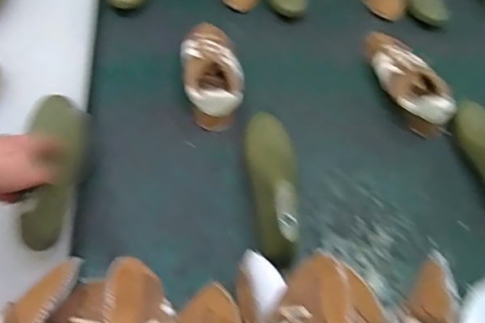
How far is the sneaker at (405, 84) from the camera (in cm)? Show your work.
Opposite edges: (370, 32), (439, 133)
Physical span parallel to the image plane ≈ 21.2 cm
Apparent span = √((439 − 370)² + (133 − 32)²) = 122 px
Focal length ≈ 480 px
Distance = focal length × physical span / apparent span = 480 × 21.2 / 122 = 83.4 cm
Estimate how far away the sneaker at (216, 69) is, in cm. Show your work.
Opposite edges: (195, 26), (230, 126)
Physical span parallel to the image plane ≈ 17.6 cm
Apparent span = √((230 − 195)² + (126 − 26)²) = 106 px
Distance = focal length × physical span / apparent span = 480 × 17.6 / 106 = 79.7 cm
